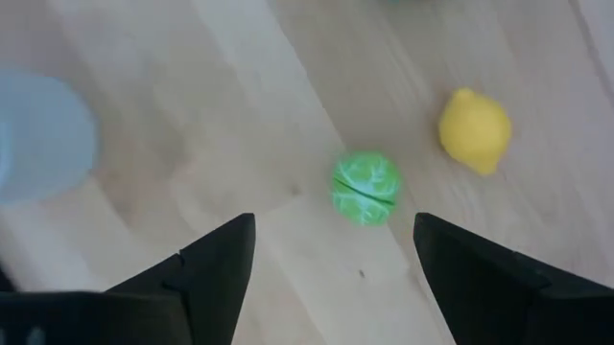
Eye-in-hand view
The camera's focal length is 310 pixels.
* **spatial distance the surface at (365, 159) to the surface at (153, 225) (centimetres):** 17.8
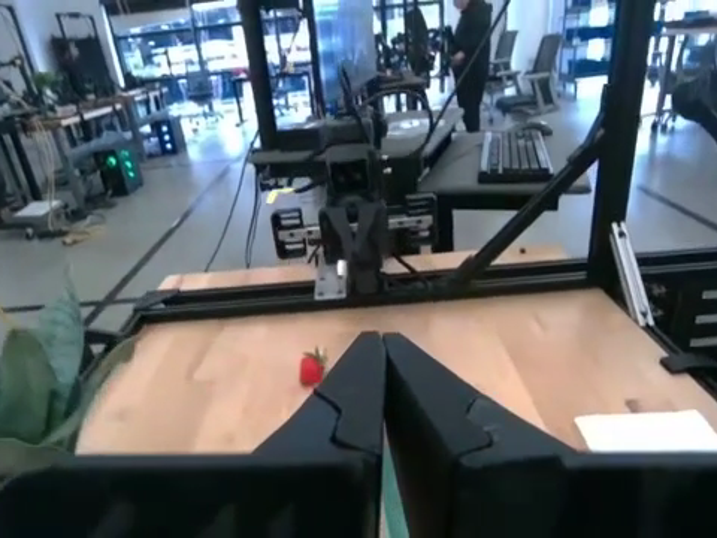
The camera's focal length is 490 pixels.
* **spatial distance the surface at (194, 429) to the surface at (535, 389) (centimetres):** 39.1
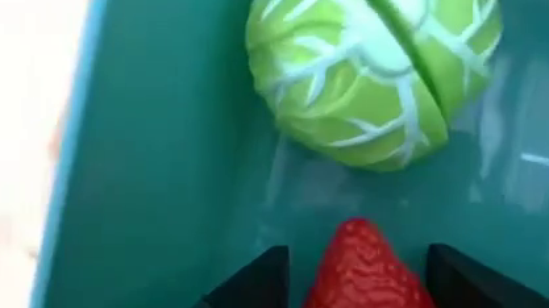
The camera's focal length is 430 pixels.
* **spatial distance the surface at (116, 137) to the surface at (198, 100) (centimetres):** 2.2
